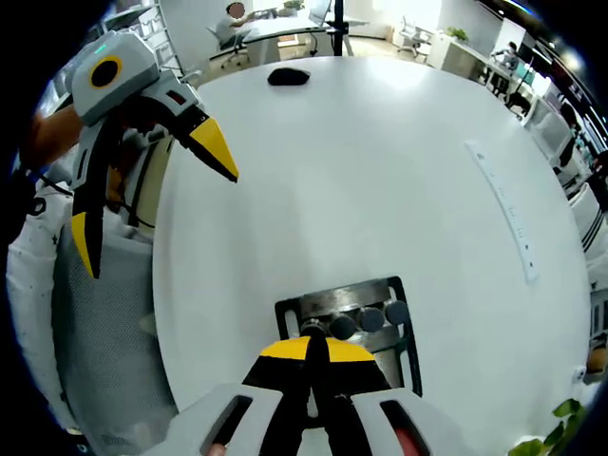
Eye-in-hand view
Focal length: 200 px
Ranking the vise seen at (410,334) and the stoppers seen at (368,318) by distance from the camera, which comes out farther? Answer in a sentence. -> Seen from the camera, of the vise seen at (410,334) and the stoppers seen at (368,318) the further one is the vise.
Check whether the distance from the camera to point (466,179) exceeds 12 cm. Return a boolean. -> True
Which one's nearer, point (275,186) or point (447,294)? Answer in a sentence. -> When point (275,186) and point (447,294) are compared by distance to the camera, the closer is point (447,294).
